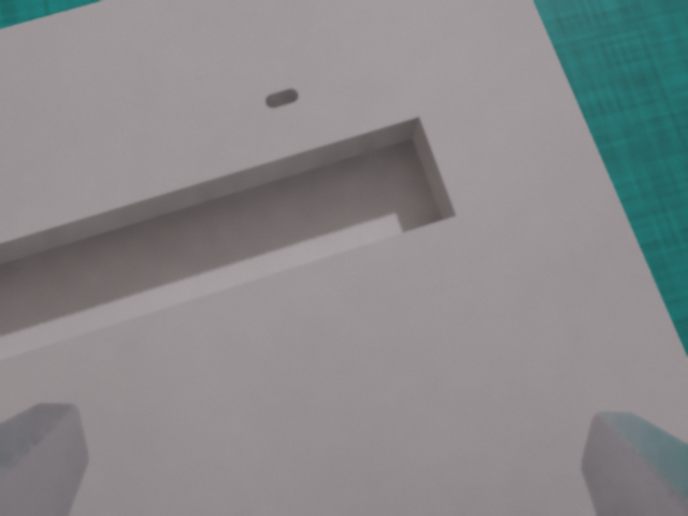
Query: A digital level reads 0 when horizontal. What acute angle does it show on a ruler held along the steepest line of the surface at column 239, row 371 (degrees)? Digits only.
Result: 0
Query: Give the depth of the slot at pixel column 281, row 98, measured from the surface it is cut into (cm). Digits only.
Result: 0.4
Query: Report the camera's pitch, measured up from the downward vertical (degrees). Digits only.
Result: 12
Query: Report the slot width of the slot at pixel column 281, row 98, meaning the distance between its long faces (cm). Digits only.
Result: 0.4
